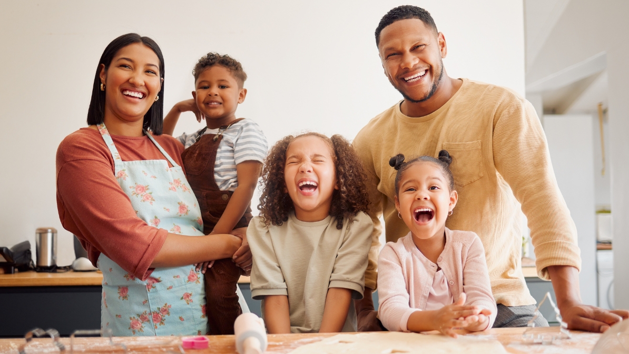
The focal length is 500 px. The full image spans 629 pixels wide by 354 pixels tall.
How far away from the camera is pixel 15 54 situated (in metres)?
2.77

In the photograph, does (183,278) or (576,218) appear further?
(576,218)

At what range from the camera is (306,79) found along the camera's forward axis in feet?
9.44

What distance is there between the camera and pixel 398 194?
4.19 feet

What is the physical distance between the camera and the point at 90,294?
89.9 inches

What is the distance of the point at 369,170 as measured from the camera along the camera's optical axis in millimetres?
1569

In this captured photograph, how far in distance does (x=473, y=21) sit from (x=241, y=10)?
136 cm

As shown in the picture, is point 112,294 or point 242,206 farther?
point 242,206

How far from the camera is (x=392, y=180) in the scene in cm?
146

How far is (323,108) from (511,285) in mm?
1759

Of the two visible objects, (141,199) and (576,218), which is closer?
(141,199)

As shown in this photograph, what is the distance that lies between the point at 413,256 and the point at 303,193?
1.07 feet

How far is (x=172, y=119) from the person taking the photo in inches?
89.5

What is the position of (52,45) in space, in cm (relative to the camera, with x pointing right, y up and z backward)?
(-146, 74, -280)

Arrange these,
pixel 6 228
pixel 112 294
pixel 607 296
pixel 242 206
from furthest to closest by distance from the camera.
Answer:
pixel 607 296
pixel 6 228
pixel 242 206
pixel 112 294

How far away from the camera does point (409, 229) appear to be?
1405 millimetres

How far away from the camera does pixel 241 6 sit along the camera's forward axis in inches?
114

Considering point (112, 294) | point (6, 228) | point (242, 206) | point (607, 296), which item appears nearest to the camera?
point (112, 294)

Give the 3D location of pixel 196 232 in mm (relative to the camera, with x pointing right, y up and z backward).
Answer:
(-319, -149, -1347)

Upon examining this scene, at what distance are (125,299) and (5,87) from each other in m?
2.12

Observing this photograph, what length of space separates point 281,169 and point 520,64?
6.82 ft

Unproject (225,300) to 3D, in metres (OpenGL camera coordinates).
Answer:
(-0.23, -0.32, -1.31)

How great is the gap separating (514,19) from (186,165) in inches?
89.9
